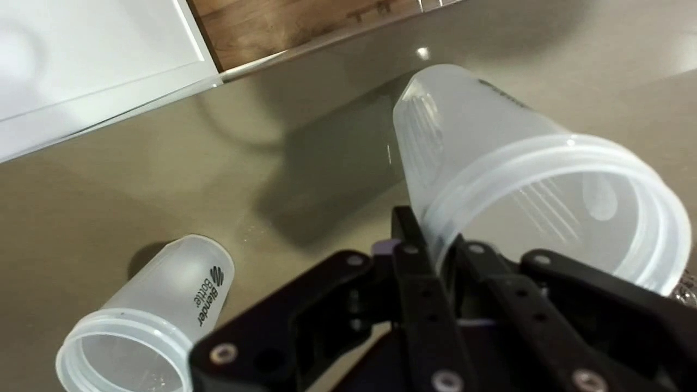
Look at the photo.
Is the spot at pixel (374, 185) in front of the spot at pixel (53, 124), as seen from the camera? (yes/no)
Yes.
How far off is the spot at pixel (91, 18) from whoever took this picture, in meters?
0.694 m.
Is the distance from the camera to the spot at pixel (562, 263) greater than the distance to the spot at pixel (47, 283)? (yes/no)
No.
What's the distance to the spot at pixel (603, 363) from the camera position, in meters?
0.074 m.
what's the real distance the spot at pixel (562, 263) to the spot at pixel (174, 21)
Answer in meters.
1.112 m.
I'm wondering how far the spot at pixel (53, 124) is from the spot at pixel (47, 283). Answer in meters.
0.251 m.
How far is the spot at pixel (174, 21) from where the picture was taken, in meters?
0.998 m.
